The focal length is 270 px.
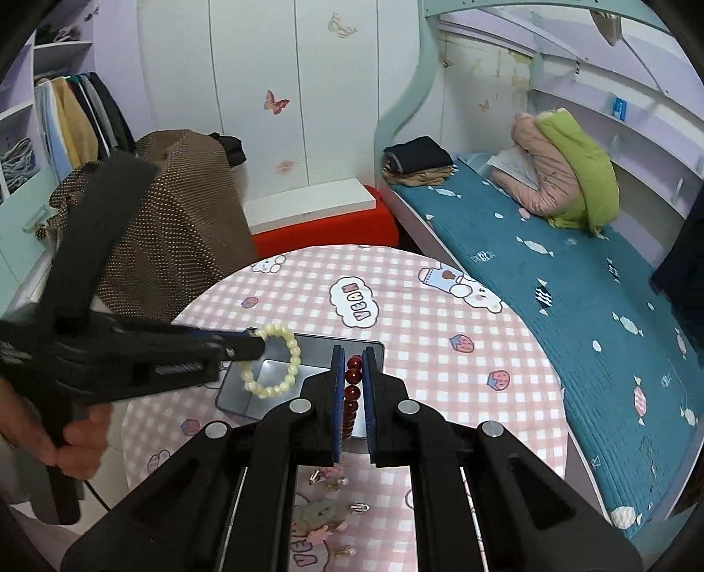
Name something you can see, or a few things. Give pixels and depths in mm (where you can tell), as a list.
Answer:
- brown covered chair [177, 228]: 583 mm
- dark red bead bracelet [353, 391]
- bed [549, 273]: 778 mm

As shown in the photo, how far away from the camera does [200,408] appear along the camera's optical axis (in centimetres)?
26.5

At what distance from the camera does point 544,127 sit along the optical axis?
0.867 metres

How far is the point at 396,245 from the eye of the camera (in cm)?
138.4

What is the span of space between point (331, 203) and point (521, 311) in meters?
0.917

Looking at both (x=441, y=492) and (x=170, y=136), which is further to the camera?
(x=170, y=136)

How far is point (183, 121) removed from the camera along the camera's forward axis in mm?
940

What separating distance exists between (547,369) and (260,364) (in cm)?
35.9

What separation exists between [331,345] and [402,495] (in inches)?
6.57

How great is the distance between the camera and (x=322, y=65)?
96.9 cm

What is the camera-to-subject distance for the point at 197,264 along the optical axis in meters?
0.664

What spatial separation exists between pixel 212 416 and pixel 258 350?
6.22 inches

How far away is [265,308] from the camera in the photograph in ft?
1.226

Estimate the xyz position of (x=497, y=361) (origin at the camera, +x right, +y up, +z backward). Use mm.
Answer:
(178, -92, -288)

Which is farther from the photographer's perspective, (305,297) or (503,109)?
(503,109)

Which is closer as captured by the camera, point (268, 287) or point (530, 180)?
point (268, 287)

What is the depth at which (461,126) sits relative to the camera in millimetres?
1338

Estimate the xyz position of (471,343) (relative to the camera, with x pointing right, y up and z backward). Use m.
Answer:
(0.150, -0.071, -0.311)
